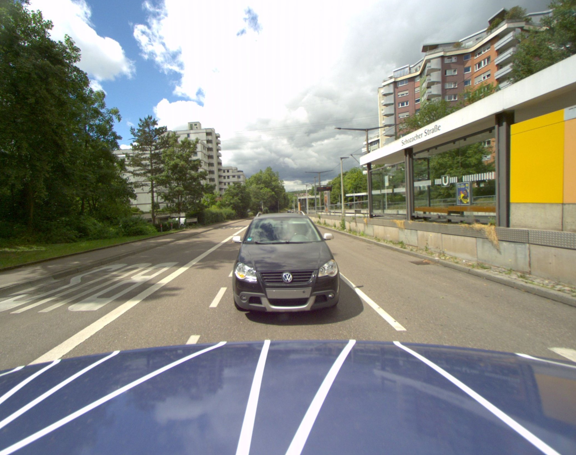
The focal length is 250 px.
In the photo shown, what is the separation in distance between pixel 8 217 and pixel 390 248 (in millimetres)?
22099

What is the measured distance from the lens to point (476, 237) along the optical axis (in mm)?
6341

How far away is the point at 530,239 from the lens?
511cm

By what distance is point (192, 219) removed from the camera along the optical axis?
2605 cm

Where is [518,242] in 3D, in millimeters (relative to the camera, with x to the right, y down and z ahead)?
(4438, 266, 5321)

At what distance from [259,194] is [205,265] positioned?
6642cm

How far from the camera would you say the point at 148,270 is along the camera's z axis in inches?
291

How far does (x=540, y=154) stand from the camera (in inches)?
188

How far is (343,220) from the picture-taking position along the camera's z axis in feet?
55.7

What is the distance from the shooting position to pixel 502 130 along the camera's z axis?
5469mm

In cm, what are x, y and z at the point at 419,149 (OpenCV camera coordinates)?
(424, -257, 849)

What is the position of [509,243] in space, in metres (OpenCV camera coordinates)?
(4.51, 0.32, 5.62)

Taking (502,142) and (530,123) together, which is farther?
(530,123)

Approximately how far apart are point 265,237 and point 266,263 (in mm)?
1636

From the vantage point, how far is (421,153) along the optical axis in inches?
375

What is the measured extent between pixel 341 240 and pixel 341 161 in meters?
6.45

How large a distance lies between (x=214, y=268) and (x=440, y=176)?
36.1 metres

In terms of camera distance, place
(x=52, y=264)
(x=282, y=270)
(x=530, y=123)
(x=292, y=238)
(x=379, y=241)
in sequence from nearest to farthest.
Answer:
(x=282, y=270), (x=292, y=238), (x=530, y=123), (x=52, y=264), (x=379, y=241)

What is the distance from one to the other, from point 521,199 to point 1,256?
1684 centimetres

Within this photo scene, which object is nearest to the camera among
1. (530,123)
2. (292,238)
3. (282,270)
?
(282,270)

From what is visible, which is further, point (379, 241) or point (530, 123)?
point (379, 241)

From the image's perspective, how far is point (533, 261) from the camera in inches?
200
